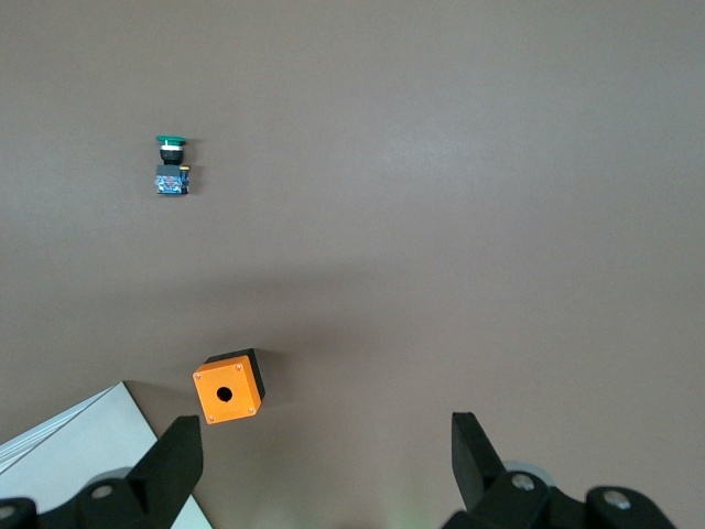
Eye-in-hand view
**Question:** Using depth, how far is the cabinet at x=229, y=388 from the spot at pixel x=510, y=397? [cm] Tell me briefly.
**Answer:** ~41.3 centimeters

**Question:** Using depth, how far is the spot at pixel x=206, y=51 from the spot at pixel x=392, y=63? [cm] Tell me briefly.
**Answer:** ~25.4 centimeters

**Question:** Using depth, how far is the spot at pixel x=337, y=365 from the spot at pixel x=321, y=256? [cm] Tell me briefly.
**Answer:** ~16.7 centimeters

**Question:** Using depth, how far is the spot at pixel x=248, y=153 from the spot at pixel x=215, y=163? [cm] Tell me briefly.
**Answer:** ~5.0 centimeters

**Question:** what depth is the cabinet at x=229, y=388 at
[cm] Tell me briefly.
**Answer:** That's 58.5 centimeters.

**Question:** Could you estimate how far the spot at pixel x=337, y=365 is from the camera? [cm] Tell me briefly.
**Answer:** Close to 64.3 centimeters.

